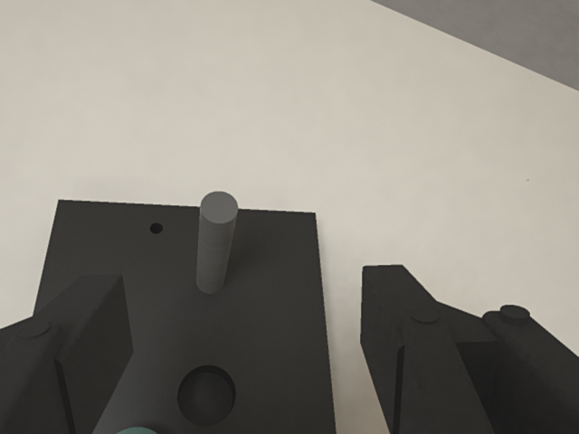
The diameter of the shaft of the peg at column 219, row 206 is 12 mm.
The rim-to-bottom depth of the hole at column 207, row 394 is 15 mm.
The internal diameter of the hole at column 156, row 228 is 6 mm.
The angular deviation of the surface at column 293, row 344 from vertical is 90°.
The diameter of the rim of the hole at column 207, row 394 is 22 mm.
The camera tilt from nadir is 31°.
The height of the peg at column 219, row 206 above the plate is 64 mm.
